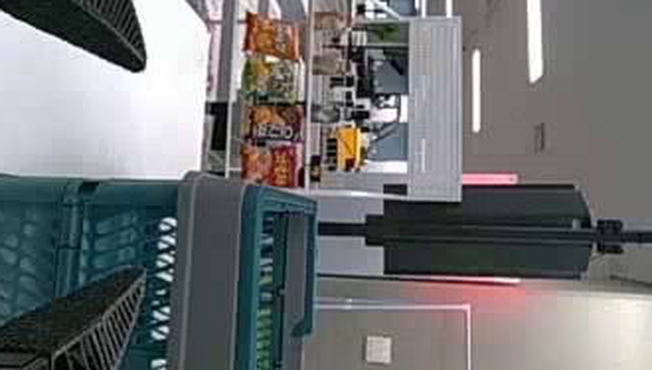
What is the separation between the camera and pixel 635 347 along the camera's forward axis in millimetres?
2107

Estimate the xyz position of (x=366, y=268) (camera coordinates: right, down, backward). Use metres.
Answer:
(0.212, 0.436, -2.287)

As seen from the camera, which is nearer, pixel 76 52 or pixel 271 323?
pixel 76 52

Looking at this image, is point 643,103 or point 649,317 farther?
point 643,103

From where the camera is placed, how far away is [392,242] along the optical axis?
1.542 meters

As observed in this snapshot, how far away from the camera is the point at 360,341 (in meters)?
2.243

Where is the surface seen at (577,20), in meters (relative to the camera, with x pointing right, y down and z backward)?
(2.041, -1.332, -3.456)

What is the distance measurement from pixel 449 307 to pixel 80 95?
2035 millimetres

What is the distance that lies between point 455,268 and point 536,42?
3.446m

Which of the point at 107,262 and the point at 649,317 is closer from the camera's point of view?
the point at 107,262

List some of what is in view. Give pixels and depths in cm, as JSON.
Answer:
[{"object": "basket", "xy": [210, 297], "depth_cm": 28.7}]

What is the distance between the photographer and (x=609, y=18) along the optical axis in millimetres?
3007

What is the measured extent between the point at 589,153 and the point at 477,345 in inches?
72.11

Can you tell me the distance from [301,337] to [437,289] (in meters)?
1.808

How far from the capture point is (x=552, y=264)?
5.054ft

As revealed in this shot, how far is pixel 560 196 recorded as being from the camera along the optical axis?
1581 millimetres

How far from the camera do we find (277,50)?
1.626 metres

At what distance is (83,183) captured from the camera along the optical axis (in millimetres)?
308
